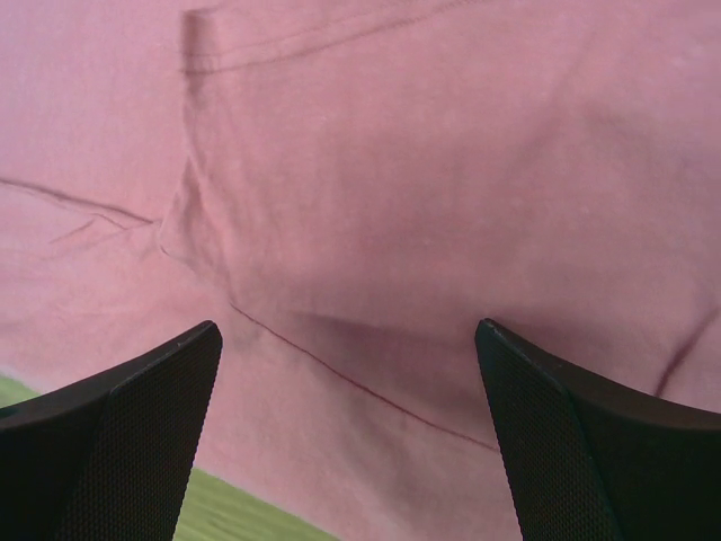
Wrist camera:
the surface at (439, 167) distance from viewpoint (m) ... 0.149
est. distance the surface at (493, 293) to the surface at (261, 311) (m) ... 0.094
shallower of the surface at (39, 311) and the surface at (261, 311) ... surface at (261, 311)
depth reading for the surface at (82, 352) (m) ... 0.239
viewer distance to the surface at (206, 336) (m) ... 0.137
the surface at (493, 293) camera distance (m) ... 0.150
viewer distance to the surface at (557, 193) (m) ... 0.137
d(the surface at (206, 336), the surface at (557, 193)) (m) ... 0.118
